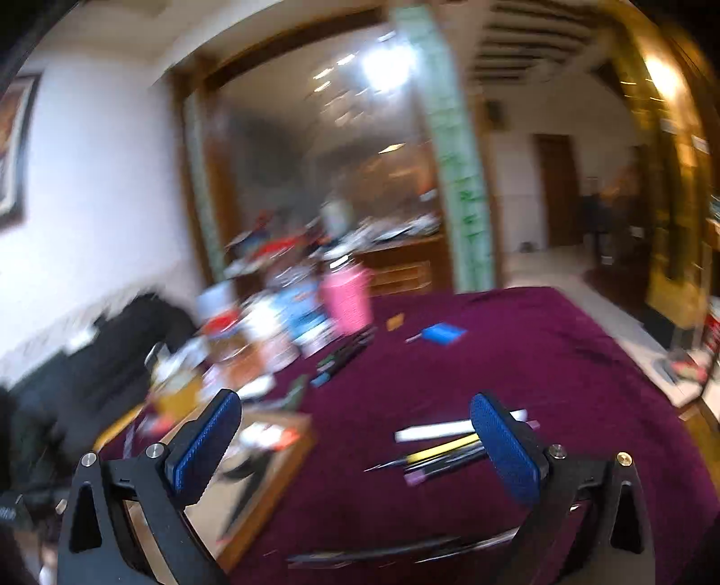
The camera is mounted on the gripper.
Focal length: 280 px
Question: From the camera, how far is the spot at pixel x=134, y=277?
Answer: 1298 mm.

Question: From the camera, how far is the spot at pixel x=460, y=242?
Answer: 1316 mm.

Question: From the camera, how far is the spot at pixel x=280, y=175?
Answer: 1443 mm.

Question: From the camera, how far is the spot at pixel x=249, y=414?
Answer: 331 mm.

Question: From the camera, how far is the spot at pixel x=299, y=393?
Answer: 410 mm.

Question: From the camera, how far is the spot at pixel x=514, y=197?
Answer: 3654 mm.

